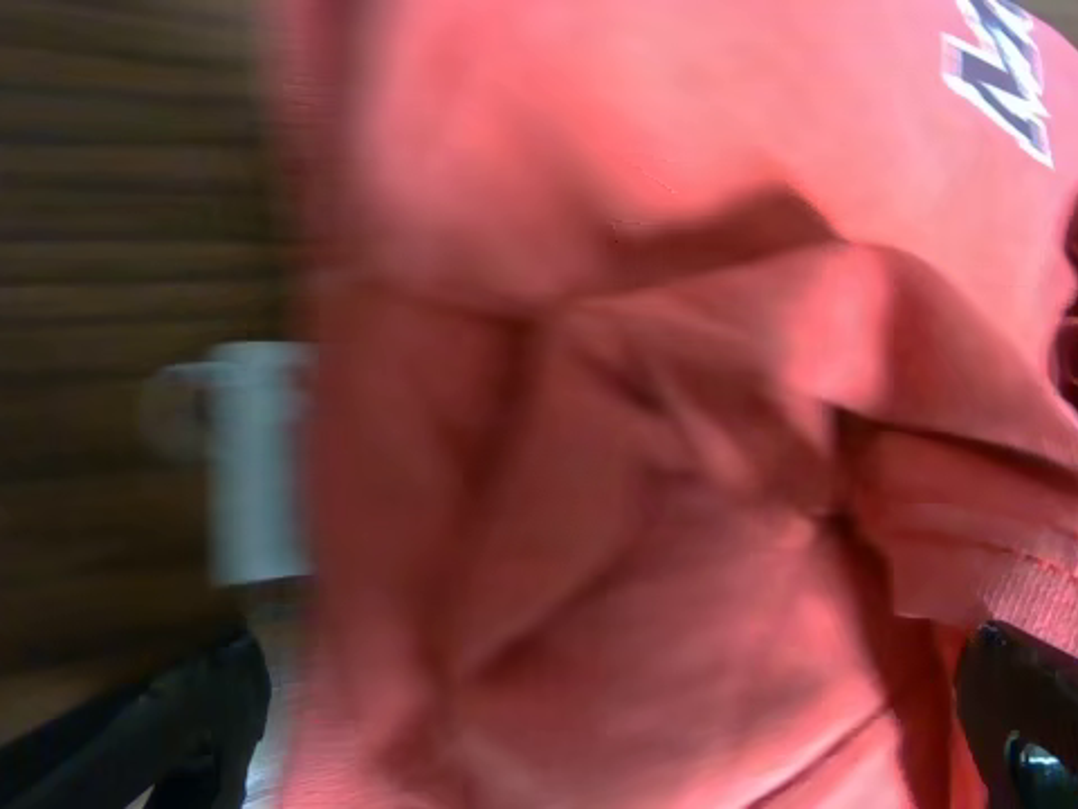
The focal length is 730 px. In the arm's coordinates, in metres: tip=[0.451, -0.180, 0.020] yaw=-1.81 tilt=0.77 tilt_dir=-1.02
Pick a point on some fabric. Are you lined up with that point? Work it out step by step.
Fabric: at (818, 374)
Going straight down, the gripper lands at: (566, 647)
Offset right in the picture ≈ 0.037 m
Offset up in the picture ≈ 0.041 m
Picture right, in the arm's axes = (cos(yaw), sin(yaw)) = (cos(-1.81), sin(-1.81)) = (-0.237, -0.972)
Picture up, in the arm's axes = (-sin(yaw), cos(yaw)) = (0.972, -0.237)
Move = offset right × picture right + offset up × picture up = 0.037 × (-0.237, -0.972) + 0.041 × (0.972, -0.237) = (0.031, -0.046) m
New position = tip + move = (0.451, -0.180) + (0.031, -0.046) = (0.482, -0.226) m
Length of the move = √(0.031² + (-0.046)²) = 0.055 m
Lined up (within 0.02 m)? 0.055 ≥ 0.02, so no
